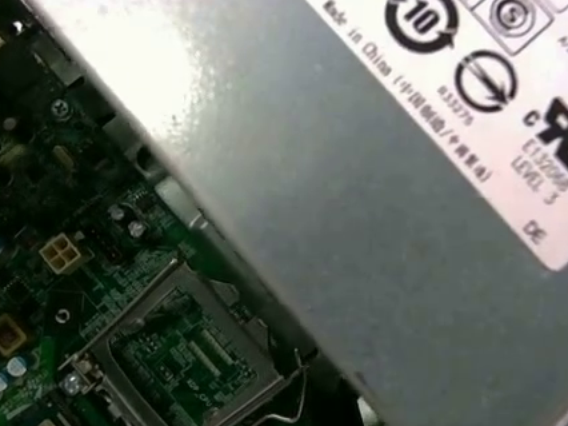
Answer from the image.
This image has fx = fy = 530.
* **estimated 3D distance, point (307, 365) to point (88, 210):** 9.2 centimeters
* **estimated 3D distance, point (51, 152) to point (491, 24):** 17.0 centimeters
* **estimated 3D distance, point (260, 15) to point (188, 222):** 14.8 centimeters
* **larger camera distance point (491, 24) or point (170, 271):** point (170, 271)
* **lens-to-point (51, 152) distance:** 18.5 centimeters
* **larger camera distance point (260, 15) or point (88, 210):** point (88, 210)
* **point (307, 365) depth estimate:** 18.2 centimeters
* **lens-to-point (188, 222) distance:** 19.0 centimeters
